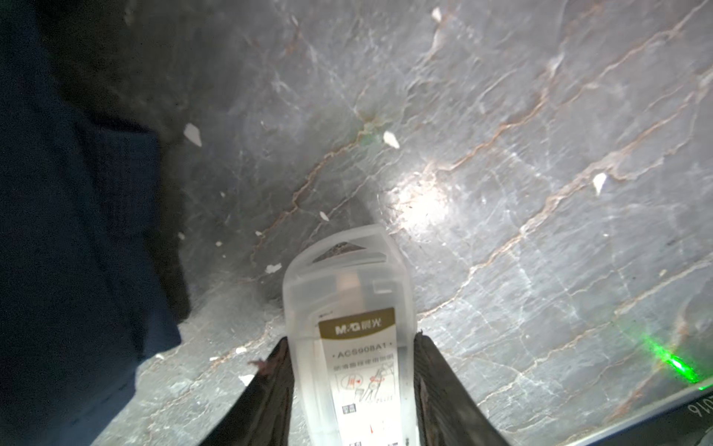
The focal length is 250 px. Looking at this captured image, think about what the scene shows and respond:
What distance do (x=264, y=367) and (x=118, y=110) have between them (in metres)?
0.08

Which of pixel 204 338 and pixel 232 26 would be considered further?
pixel 204 338

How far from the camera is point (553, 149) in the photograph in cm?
8.3

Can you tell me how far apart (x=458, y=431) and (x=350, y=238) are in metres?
0.06

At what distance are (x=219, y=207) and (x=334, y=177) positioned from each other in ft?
0.12

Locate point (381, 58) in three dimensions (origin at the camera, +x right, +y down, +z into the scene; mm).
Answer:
(7, -41, 70)

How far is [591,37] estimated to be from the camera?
72 millimetres

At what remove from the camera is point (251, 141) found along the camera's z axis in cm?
7.4

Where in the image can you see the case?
[347,285]

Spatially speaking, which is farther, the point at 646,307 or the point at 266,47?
the point at 646,307

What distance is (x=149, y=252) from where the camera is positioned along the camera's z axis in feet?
0.27

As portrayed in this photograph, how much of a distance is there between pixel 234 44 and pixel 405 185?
0.201ft

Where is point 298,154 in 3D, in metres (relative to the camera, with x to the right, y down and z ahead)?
(-0.018, -0.017, 0.077)

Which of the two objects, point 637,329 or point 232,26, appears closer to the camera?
point 232,26

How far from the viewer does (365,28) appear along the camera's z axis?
2.64 inches

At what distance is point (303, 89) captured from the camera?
0.07 meters

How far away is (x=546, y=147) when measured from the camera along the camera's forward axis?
0.08 meters

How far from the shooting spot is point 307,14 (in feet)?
0.21
